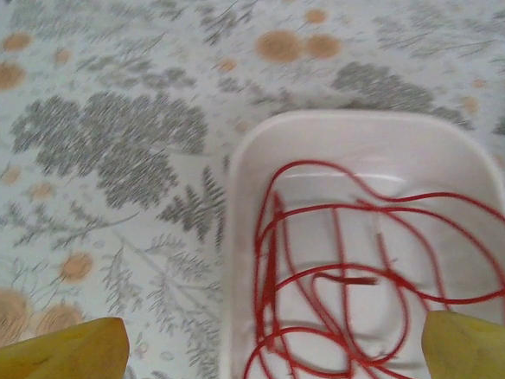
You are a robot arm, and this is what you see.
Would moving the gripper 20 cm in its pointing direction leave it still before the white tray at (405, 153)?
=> No
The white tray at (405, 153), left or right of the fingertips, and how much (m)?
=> Right: 0.09 m
